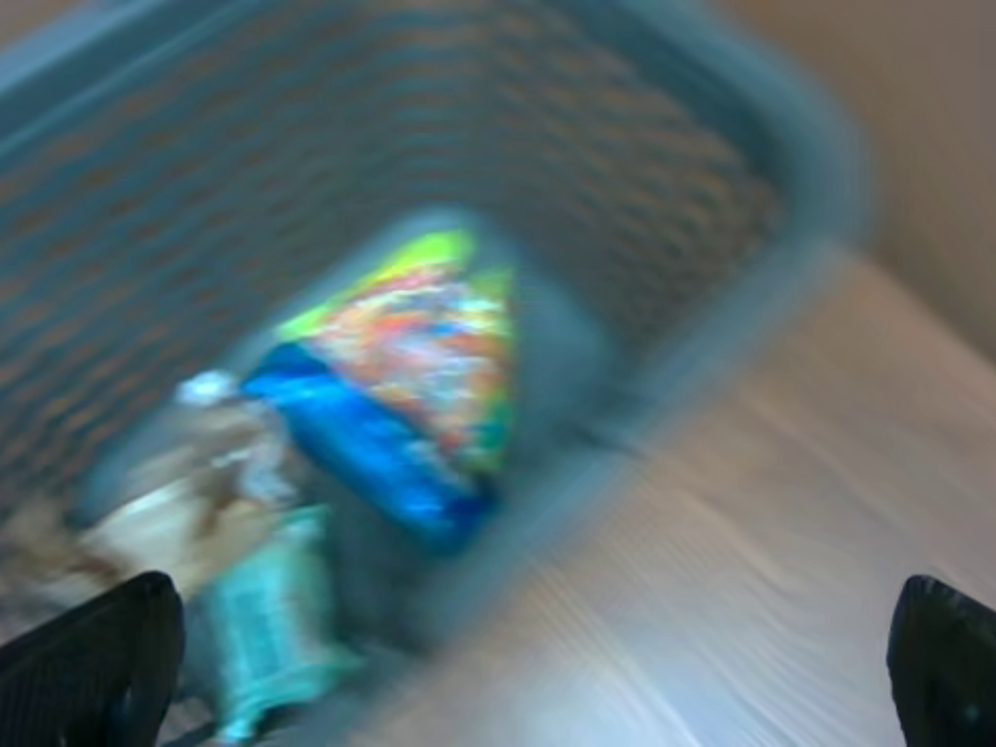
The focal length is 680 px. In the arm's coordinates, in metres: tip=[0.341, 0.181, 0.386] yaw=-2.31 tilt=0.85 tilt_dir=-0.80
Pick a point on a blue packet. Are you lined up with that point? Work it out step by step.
Blue packet: at (355, 438)
Where the gripper would land, going straight down: (484, 645)
Offset right in the picture ≈ -0.091 m
Offset up in the picture ≈ 0.125 m
Picture right, in the arm's axes = (cos(yaw), sin(yaw)) = (cos(-2.31), sin(-2.31)) = (-0.674, -0.739)
Picture up, in the arm's axes = (-sin(yaw), cos(yaw)) = (0.739, -0.674)
Move = offset right * picture right + offset up * picture up = -0.091 * (-0.674, -0.739) + 0.125 * (0.739, -0.674) = (0.154, -0.017) m
New position = tip + move = (0.341, 0.181) + (0.154, -0.017) = (0.495, 0.164) m
Length of the move = sqrt(0.154^2 + (-0.017)^2) = 0.155 m
Lined up (within 0.02 m)? 0.155 >= 0.02, so no
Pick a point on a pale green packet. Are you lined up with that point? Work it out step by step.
Pale green packet: at (283, 662)
Where the gripper would land, going straight down: (484, 645)
Offset right in the picture ≈ -0.119 m
Offset up in the picture ≈ -0.012 m
Picture right, in the arm's axes = (cos(yaw), sin(yaw)) = (cos(-2.31), sin(-2.31)) = (-0.674, -0.739)
Picture up, in the arm's axes = (-sin(yaw), cos(yaw)) = (0.739, -0.674)
Move = offset right * picture right + offset up * picture up = -0.119 * (-0.674, -0.739) + (-0.012) * (0.739, -0.674) = (0.071, 0.096) m
New position = tip + move = (0.341, 0.181) + (0.071, 0.096) = (0.412, 0.277) m
Length of the move = sqrt(0.071^2 + 0.096^2) = 0.119 m
Lined up (within 0.02 m)? 0.119 >= 0.02, so no
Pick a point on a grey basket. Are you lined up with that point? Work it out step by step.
Grey basket: at (135, 187)
Where the gripper would land, going straight down: (484, 645)
Offset right in the picture ≈ -0.192 m
Offset up in the picture ≈ 0.217 m
Picture right, in the arm's axes = (cos(yaw), sin(yaw)) = (cos(-2.31), sin(-2.31)) = (-0.674, -0.739)
Picture up, in the arm's axes = (-sin(yaw), cos(yaw)) = (0.739, -0.674)
Move = offset right * picture right + offset up * picture up = -0.192 * (-0.674, -0.739) + 0.217 * (0.739, -0.674) = (0.290, -0.004) m
New position = tip + move = (0.341, 0.181) + (0.290, -0.004) = (0.631, 0.177) m
Length of the move = sqrt(0.290^2 + (-0.004)^2) = 0.290 m
Lined up (within 0.02 m)? 0.290 >= 0.02, so no
